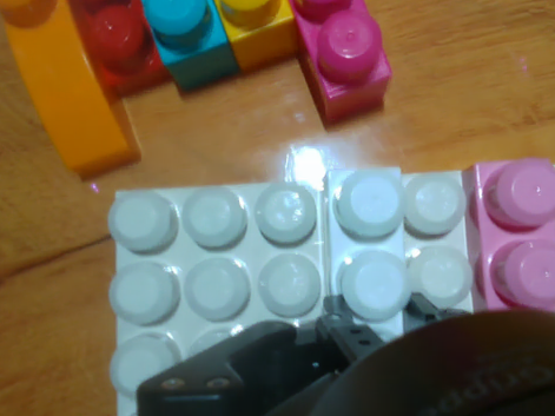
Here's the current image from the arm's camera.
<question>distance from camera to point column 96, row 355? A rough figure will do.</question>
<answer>Roughly 0.26 m.</answer>
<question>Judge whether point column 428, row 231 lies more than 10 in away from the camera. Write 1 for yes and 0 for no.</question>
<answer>0</answer>
